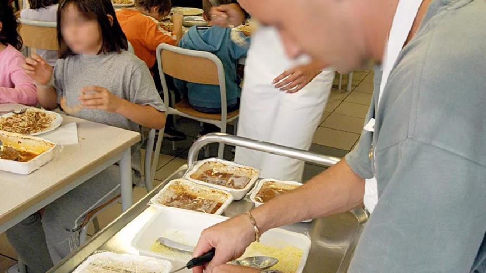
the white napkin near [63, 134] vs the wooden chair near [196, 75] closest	white napkin
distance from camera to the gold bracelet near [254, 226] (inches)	63
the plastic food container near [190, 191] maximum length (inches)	9
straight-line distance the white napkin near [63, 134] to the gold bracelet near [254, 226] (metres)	0.90
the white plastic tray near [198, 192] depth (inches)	74
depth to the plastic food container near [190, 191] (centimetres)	189
